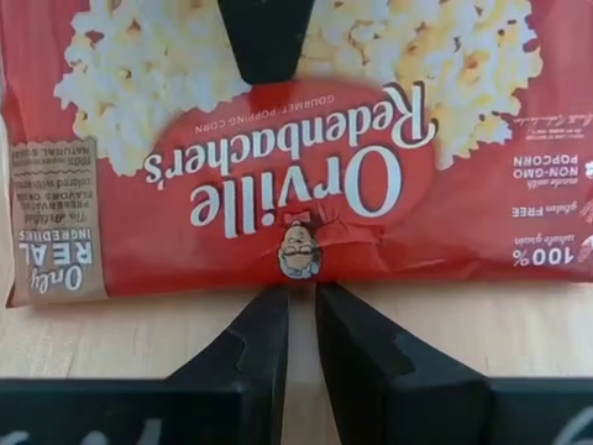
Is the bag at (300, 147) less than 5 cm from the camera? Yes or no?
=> no
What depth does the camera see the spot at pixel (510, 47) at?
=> ~9.4 cm
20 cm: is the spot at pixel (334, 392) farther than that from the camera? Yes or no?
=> no
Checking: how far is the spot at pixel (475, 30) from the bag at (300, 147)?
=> ~4.7 cm
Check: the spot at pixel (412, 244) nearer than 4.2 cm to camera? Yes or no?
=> no
